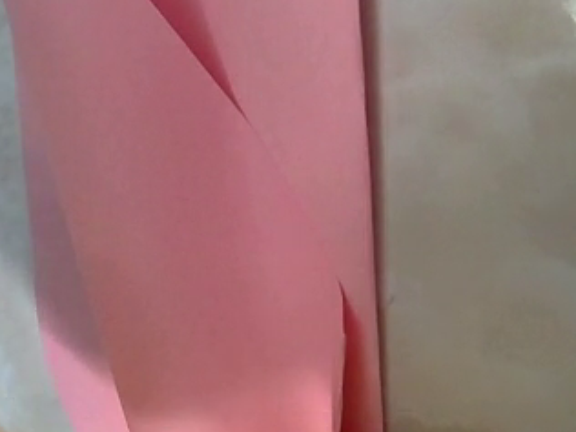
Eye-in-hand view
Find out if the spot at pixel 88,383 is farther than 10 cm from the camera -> Yes
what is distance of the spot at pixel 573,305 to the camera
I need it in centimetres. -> Its depth is about 6.7 cm.
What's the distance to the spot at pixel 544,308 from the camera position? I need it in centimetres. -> Looks like 7.0 cm.
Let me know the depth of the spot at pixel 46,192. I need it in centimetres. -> It's about 14.1 cm away.
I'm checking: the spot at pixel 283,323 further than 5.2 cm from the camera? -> Yes
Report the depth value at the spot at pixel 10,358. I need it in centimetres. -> Approximately 17.6 cm.
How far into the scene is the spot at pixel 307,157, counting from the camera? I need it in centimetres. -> The camera is 8.6 cm from the spot at pixel 307,157.
